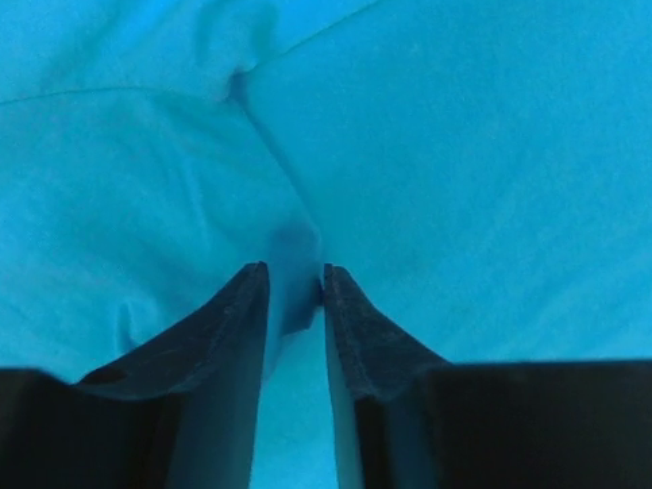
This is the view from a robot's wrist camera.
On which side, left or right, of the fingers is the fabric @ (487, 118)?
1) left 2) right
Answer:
2
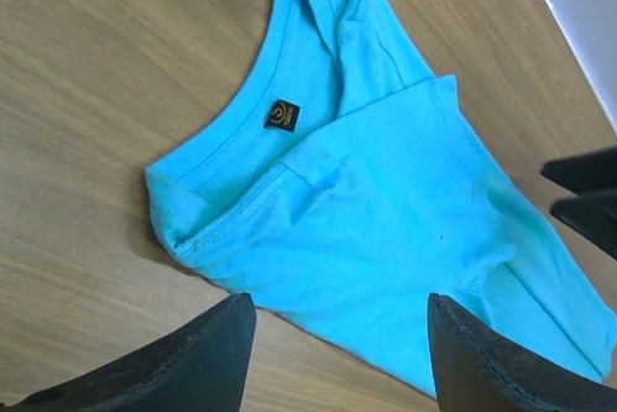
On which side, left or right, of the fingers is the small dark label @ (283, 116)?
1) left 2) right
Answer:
1
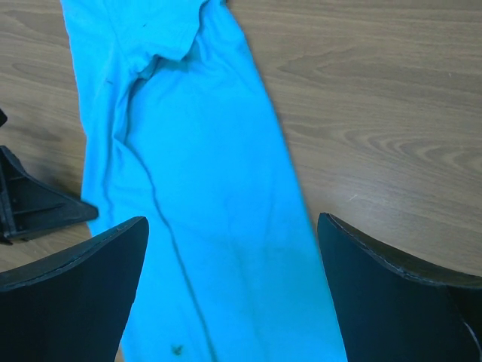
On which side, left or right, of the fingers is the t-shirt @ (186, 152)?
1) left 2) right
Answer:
1
